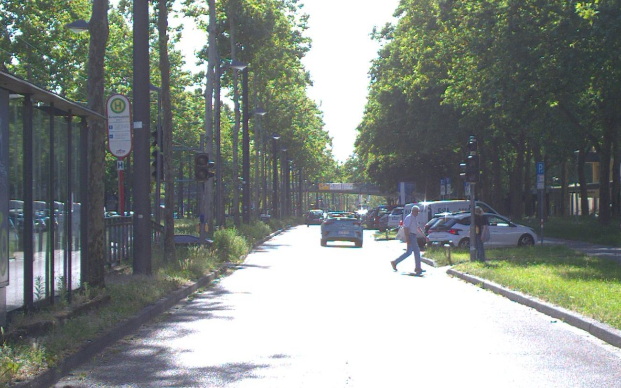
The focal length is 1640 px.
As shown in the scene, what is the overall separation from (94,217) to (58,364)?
7062 millimetres

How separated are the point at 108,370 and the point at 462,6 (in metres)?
50.1

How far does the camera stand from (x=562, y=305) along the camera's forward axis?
23.6 m

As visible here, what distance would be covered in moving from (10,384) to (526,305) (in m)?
14.6

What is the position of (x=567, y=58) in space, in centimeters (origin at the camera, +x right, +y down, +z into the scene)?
(1019, -535, 6476)

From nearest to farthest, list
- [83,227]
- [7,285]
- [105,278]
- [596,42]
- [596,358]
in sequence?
[7,285] → [596,358] → [83,227] → [105,278] → [596,42]

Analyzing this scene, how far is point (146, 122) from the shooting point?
35845 mm

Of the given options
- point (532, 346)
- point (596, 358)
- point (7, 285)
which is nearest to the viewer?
point (7, 285)

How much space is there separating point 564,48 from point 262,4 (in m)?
17.3

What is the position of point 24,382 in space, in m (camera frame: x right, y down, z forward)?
(-2.20, 1.44, 12.62)

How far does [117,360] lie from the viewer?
52.5ft

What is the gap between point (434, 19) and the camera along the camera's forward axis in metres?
77.4

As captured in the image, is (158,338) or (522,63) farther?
(522,63)

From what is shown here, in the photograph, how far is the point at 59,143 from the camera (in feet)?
61.0

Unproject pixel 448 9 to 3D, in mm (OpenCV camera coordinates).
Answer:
(6558, -8714, 77977)

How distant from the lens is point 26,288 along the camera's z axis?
1892 cm

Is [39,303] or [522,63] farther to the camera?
[522,63]

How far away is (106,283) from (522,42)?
3992 cm

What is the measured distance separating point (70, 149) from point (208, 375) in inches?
196

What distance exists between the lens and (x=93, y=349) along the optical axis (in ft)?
51.6

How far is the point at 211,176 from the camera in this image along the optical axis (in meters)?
44.4

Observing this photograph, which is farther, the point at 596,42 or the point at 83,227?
the point at 596,42

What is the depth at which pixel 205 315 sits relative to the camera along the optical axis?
22374 millimetres
